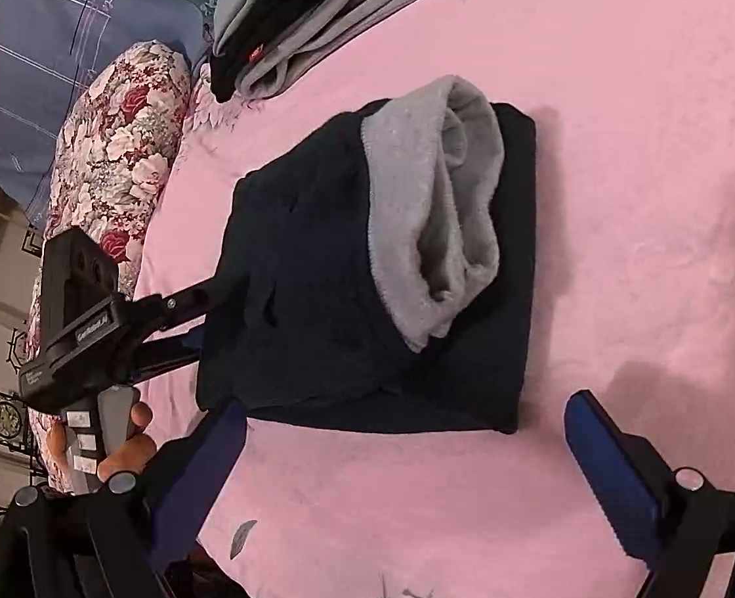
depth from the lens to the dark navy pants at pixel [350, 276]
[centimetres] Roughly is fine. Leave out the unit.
15
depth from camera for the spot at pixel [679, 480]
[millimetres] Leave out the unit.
60
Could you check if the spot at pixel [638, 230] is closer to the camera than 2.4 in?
no
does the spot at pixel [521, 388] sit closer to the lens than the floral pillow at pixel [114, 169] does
yes
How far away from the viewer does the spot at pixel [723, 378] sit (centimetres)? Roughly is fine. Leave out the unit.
10
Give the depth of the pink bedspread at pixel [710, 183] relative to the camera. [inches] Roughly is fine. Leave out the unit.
5
